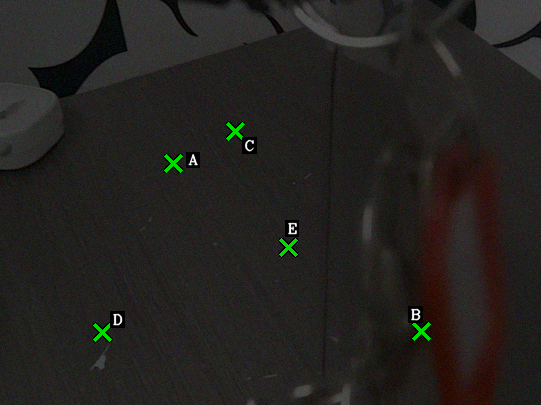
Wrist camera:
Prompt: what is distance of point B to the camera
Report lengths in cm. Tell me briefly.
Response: 7.7 centimetres or so.

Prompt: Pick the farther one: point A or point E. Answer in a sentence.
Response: Point A is the farther one.

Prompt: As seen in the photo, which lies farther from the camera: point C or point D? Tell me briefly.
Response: Point C.

